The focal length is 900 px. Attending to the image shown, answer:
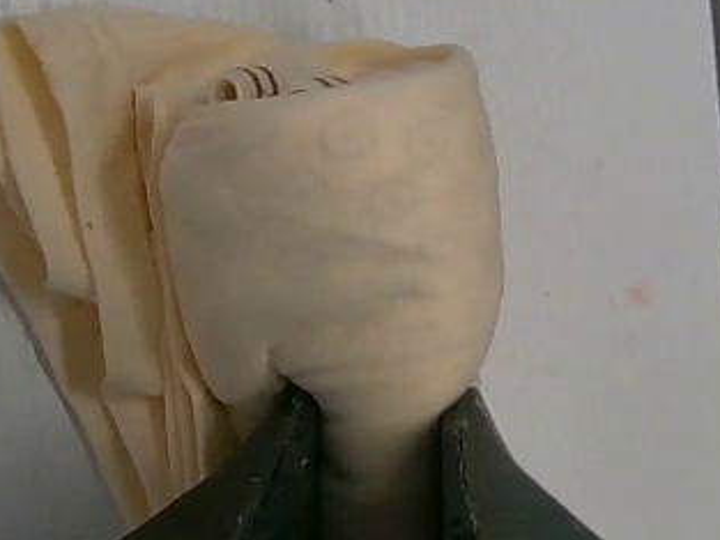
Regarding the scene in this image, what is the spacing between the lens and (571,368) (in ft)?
0.687

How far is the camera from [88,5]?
14.0 centimetres

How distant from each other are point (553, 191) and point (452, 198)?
0.087 meters

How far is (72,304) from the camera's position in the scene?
0.138m

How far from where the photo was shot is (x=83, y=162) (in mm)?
132

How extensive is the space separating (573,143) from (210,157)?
0.114 metres

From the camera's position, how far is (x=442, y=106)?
0.125m

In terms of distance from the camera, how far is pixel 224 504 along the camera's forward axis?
97 mm

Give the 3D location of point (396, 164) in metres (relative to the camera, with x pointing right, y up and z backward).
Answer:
(0.005, 0.014, -0.120)

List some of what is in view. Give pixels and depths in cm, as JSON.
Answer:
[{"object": "roll", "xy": [341, 224], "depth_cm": 12.0}]

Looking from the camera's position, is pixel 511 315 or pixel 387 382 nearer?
pixel 387 382

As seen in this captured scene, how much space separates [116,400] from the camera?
13.8cm

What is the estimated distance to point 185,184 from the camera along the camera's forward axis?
125 mm

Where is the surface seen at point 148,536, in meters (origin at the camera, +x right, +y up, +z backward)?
(-0.020, -0.026, -0.089)

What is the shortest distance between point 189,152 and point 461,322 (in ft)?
0.146

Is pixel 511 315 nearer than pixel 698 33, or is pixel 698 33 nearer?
pixel 511 315

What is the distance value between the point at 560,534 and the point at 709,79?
0.194 meters

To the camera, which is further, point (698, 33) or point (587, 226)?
point (698, 33)
